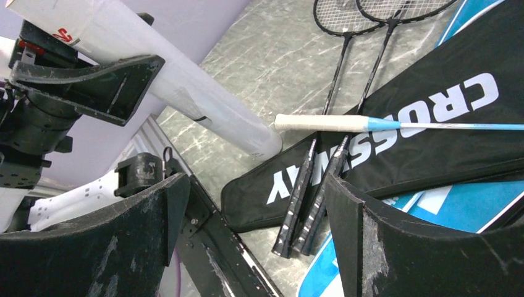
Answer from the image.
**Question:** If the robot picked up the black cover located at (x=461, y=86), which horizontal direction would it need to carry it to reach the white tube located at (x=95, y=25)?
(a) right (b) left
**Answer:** b

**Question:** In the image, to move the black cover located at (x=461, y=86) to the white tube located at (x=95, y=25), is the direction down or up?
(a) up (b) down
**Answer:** a

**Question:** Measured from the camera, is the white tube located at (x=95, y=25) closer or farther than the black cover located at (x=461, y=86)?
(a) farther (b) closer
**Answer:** b

